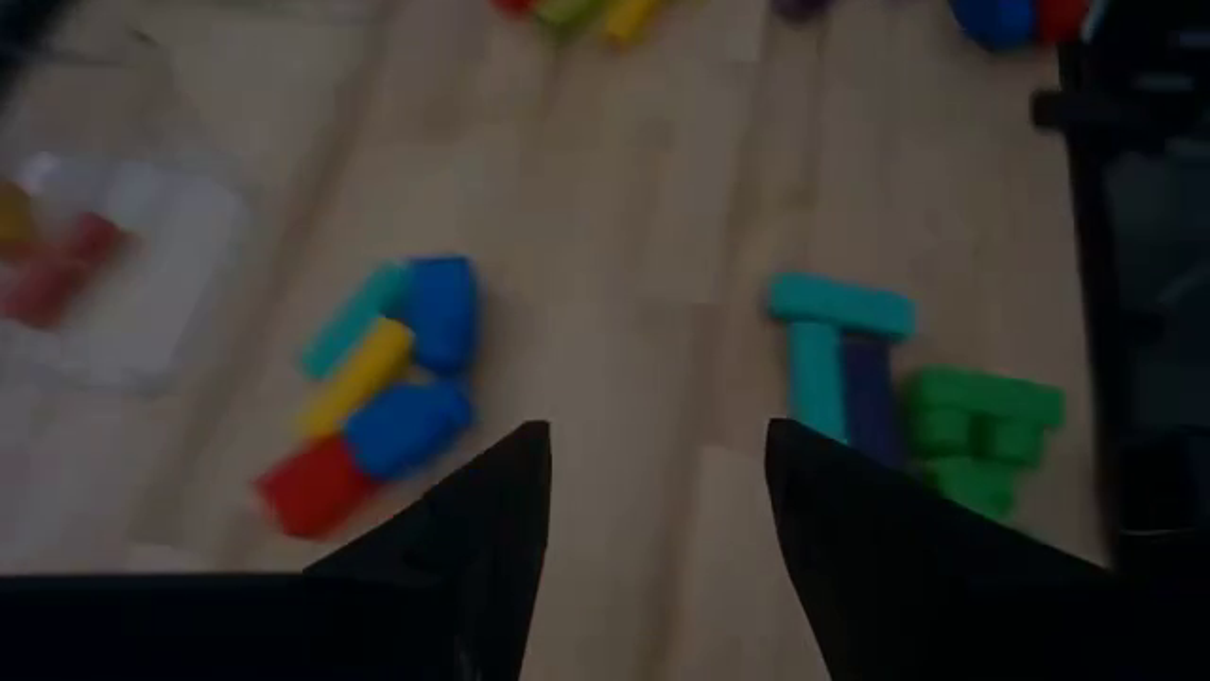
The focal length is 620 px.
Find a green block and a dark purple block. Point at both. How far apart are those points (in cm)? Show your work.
Green block: at (955, 388), depth ≈ 28.9 cm
Dark purple block: at (866, 362), depth ≈ 31.6 cm
Difference in the image plane ≈ 3.4 cm
Depth difference = 31.6 − 28.9 = 2.7 cm
Distance = √(difference in the image plane² + depth difference²) = √(3.4² + 2.7²) = 4.3 cm
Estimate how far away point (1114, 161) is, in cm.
37.2
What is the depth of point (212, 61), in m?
0.437
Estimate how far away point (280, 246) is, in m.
0.374
